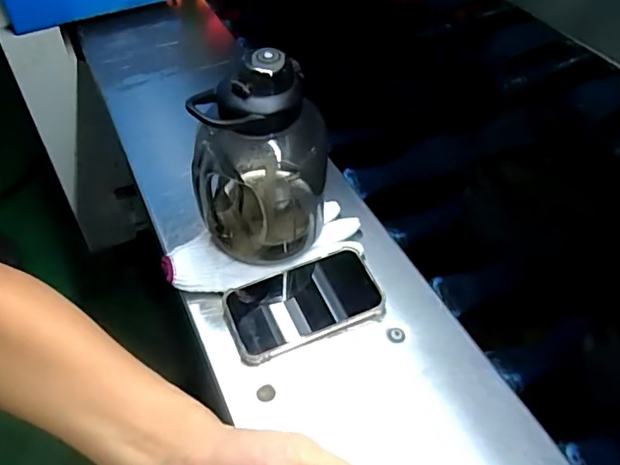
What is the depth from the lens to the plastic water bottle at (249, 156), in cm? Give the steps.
Edges: (251, 50), (268, 263)
Physical size parallel to the image plane ≈ 19.3 cm
Size in the image = √((268 − 251)² + (263 − 50)²) = 214 px
Focal length ≈ 540 px
Distance from the camera = focal length × physical size ÷ size in the image = 540 × 19.3 ÷ 214 = 48.7 cm
